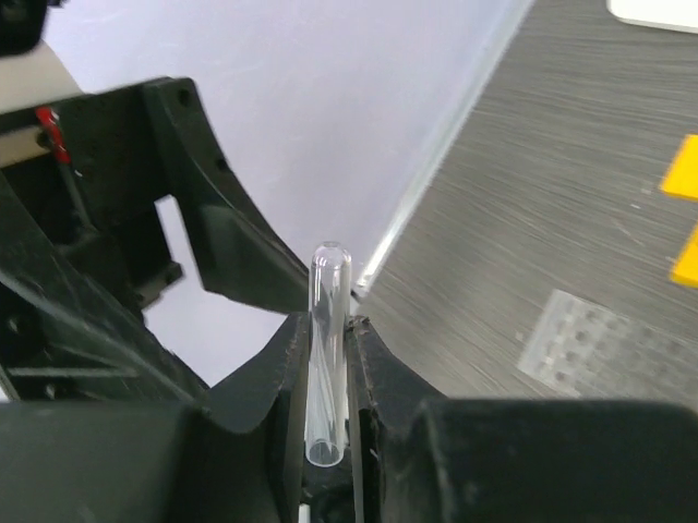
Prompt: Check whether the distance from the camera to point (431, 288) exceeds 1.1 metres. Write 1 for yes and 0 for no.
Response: 0

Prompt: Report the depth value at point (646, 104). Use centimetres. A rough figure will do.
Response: 42 centimetres

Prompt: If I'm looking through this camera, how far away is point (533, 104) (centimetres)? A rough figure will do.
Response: 52 centimetres

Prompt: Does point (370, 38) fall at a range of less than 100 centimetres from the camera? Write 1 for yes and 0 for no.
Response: 1

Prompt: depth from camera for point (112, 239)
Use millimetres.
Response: 189 millimetres

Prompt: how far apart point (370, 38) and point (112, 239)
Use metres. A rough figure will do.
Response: 0.49 metres

